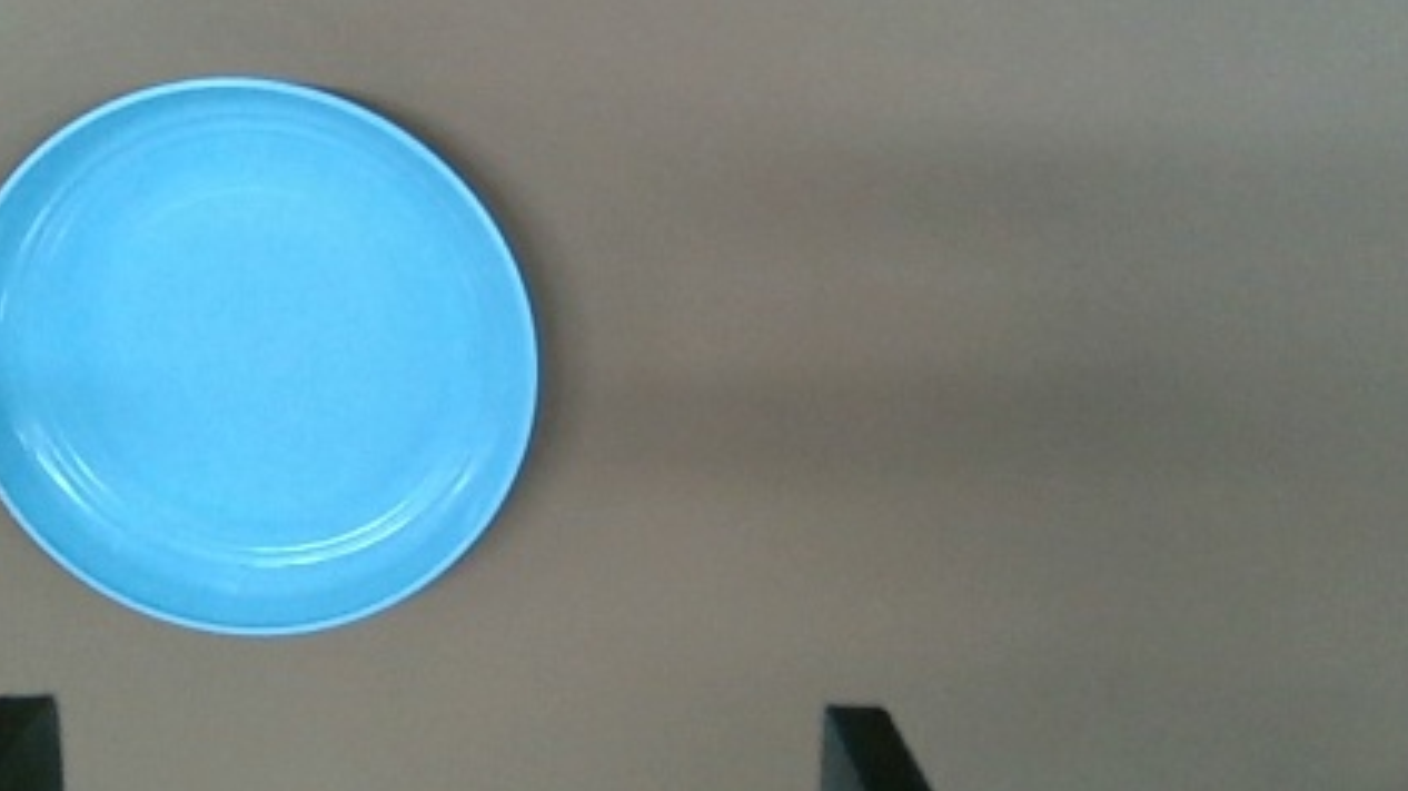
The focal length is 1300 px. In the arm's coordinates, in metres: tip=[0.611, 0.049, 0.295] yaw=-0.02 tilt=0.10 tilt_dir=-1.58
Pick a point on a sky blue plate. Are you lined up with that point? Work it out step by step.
Sky blue plate: at (245, 352)
Where the gripper would land: (497, 264)
Gap right in the image ~ -0.090 m
Gap up in the image ~ -0.035 m
Image right, in the arm's axes = (cos(yaw), sin(yaw)) = (cos(-0.02), sin(-0.02)) = (1.000, -0.020)
Image up, in the arm's axes = (-sin(yaw), cos(yaw)) = (0.020, 1.000)
Move = gap right * image right + gap up * image up = -0.090 * (1.000, -0.020) + (-0.035) * (0.020, 1.000) = (-0.091, -0.033) m
New position = tip + move = (0.611, 0.049) + (-0.091, -0.033) = (0.520, 0.016) m
Length of the move = sqrt((-0.091)**2 + (-0.033)**2) = 0.097 m
Lined up (within 0.02 m)? 0.097 >= 0.02, so no
